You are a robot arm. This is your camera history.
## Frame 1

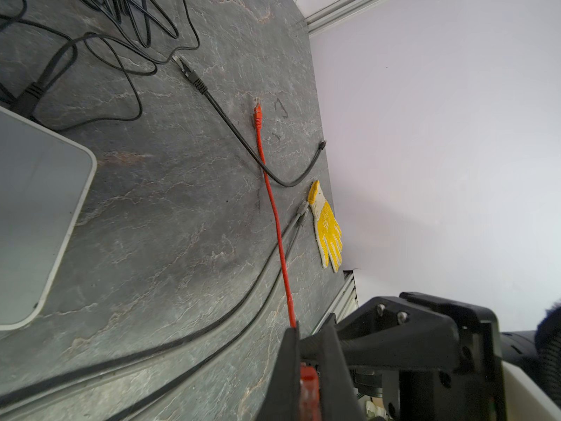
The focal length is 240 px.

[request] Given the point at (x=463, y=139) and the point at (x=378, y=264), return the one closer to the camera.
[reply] The point at (x=463, y=139)
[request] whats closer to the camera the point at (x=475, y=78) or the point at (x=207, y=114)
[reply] The point at (x=207, y=114)
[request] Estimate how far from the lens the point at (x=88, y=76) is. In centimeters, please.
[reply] 20 centimeters
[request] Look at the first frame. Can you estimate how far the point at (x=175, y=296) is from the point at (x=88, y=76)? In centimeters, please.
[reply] 18 centimeters
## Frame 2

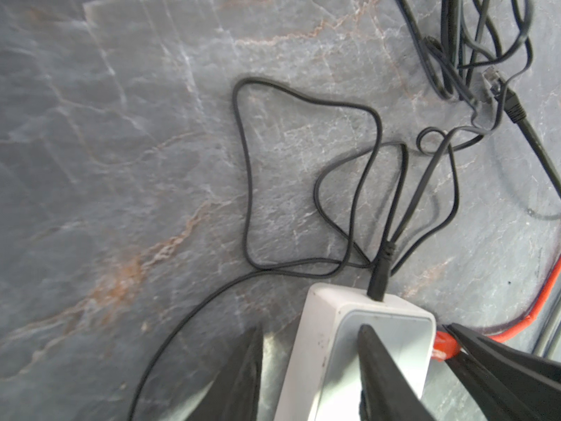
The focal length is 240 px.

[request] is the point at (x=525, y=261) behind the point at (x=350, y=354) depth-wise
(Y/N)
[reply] Y
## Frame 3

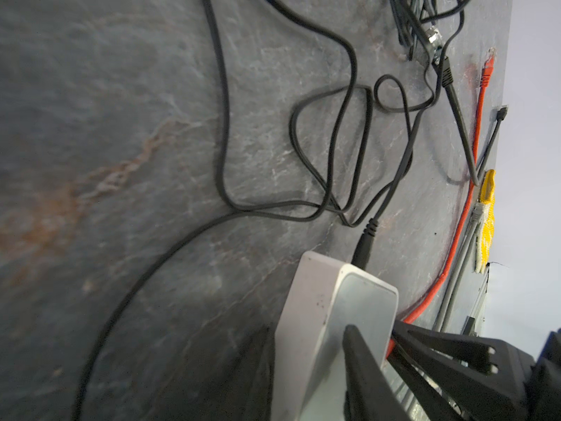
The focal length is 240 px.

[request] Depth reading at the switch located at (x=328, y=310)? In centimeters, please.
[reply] 9 centimeters
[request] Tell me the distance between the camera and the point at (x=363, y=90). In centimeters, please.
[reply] 12 centimeters
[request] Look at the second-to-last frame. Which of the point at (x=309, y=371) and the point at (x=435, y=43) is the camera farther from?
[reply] The point at (x=435, y=43)
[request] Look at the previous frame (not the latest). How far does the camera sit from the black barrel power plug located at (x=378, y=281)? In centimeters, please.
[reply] 11 centimeters
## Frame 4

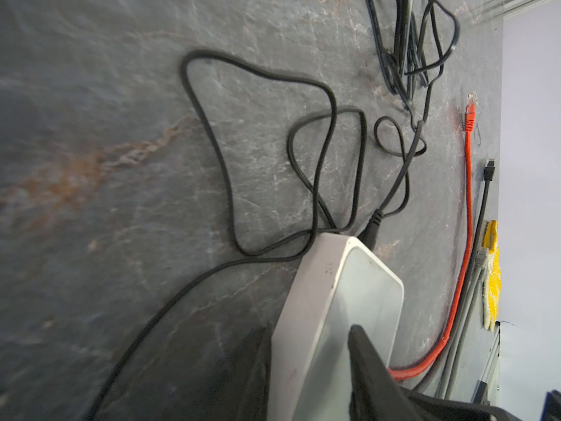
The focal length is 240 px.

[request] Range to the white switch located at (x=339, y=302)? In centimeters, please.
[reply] 10 centimeters
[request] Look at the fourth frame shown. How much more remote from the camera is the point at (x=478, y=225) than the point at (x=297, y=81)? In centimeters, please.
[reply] 23 centimeters
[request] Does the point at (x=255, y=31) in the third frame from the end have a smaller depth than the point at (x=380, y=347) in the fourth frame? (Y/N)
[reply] Y
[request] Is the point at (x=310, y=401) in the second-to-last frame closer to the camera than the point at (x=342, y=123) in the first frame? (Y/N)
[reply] Y
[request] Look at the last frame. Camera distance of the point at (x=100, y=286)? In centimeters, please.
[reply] 7 centimeters
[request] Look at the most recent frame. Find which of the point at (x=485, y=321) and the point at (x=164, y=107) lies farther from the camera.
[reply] The point at (x=485, y=321)
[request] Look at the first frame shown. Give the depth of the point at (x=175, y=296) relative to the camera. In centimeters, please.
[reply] 24 centimeters
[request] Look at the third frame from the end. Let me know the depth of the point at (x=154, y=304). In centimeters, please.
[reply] 9 centimeters
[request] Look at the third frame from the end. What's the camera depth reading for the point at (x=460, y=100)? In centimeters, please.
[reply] 14 centimeters
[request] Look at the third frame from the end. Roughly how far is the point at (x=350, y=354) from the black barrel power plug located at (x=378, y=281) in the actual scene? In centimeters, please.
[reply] 3 centimeters
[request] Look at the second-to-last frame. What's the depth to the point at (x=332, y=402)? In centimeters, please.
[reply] 9 centimeters
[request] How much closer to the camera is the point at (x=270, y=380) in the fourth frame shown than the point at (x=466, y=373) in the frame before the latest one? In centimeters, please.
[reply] 3 centimeters
